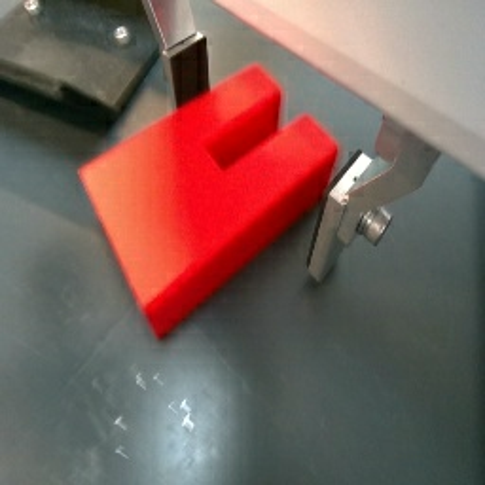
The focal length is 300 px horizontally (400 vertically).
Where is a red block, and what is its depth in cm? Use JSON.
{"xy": [184, 203], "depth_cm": 13.6}
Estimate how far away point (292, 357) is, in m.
0.119
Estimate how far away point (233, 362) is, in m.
0.118
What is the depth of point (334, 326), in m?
0.124
